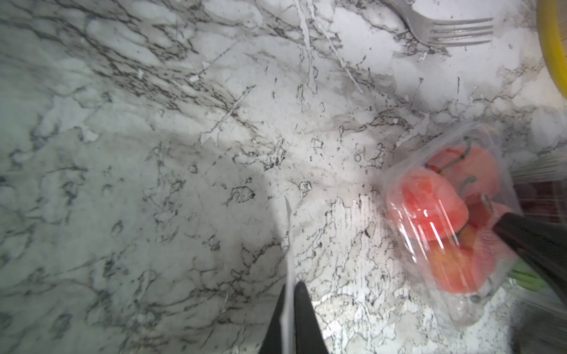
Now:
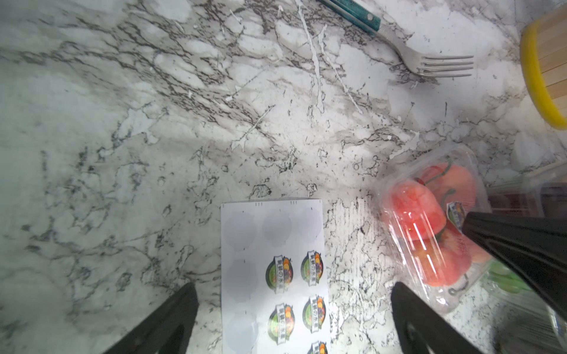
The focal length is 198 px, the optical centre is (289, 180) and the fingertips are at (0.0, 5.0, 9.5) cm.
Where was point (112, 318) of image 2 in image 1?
out of view
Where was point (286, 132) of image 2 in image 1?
[271, 119]
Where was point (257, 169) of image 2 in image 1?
[236, 167]
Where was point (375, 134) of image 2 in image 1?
[379, 118]
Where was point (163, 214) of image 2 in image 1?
[112, 234]
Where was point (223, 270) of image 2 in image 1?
[196, 297]
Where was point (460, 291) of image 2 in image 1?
[485, 297]
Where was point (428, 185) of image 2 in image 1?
[444, 173]
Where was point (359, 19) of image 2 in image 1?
out of view
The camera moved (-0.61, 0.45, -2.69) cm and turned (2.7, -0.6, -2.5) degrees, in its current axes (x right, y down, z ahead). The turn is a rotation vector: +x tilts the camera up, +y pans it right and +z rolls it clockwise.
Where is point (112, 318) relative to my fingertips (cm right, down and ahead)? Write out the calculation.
Same point in image 1: out of view, so can't triangulate
Estimated depth ~ 10.3 cm
Right of the camera ~ -9.3 cm
Down from the camera ~ 6.8 cm
From the fingertips = (right, down, depth) - fingertips = (-9.3, 6.8, 10.3) - (0.0, 5.0, 9.5) = (-9.3, 1.8, 0.8) cm
Is that point where the fingertips would close? no
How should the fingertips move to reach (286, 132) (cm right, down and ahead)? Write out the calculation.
Same point in image 1: (271, 119)
Lens distortion: small
With the camera's turn undone = (271, 119) rotated by (-2.7, 0.6, 2.5) degrees = (276, 128)
Shift in x = 276 - 286 = -10 px
Pixels from centre = 276 - 289 = -13 px
Depth = (focal length * move right - pixels from centre * move ahead) / shift = (198 * (-0.61) - (-13) * (-2.69)) / (-10) = (-120.78 - 34.97) / (-10) = -155.75 / (-10) = 15.6 cm
Right of the camera ~ -0.2 cm
Down from the camera ~ -3.5 cm
From the fingertips = (right, down, depth) - fingertips = (-0.2, -3.5, 15.6) - (0.0, 5.0, 9.5) = (-0.2, -8.5, 6.1) cm
Is that point where the fingertips would close? no
